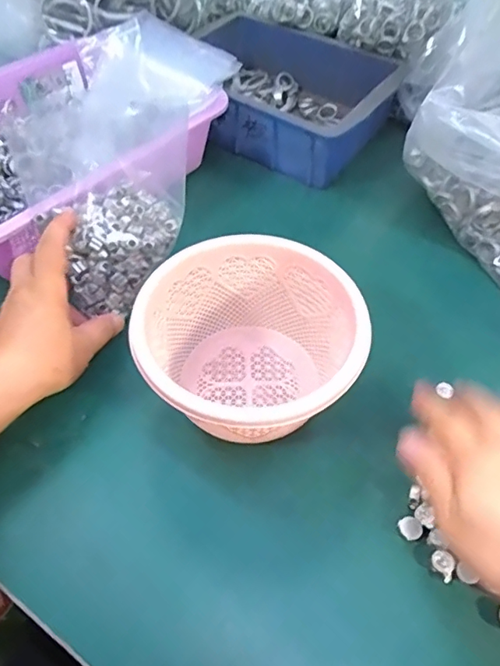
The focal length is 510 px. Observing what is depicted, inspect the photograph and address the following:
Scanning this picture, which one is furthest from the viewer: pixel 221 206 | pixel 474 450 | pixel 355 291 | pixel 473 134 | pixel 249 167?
pixel 249 167

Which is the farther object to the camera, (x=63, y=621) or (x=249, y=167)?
(x=249, y=167)

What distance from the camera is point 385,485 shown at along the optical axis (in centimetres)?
34.6

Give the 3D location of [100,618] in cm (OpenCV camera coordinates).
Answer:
(-9.0, 17.1, 30.5)

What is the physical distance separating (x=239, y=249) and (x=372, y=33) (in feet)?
1.166

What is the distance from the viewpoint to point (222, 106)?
498 mm

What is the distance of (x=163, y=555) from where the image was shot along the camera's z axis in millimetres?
332

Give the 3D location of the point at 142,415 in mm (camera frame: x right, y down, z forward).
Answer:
(-80, 61, 378)

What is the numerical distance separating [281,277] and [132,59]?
1.077 ft

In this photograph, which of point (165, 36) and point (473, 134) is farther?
point (165, 36)

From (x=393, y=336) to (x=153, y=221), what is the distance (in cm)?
22.4

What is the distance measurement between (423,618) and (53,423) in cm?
27.5

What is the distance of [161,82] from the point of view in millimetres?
526

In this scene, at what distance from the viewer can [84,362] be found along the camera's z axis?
35.9 cm

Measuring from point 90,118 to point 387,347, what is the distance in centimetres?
38.7

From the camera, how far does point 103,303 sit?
0.406 m

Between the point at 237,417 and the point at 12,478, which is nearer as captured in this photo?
the point at 237,417

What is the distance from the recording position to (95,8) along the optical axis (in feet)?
1.911

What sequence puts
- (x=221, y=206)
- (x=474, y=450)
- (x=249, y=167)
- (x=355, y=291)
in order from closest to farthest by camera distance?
(x=474, y=450) < (x=355, y=291) < (x=221, y=206) < (x=249, y=167)

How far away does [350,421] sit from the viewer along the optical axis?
37.7 cm

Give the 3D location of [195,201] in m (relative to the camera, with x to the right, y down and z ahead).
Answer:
(-0.054, -0.130, 0.504)

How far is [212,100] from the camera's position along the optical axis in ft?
1.616

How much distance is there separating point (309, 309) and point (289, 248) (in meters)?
0.050
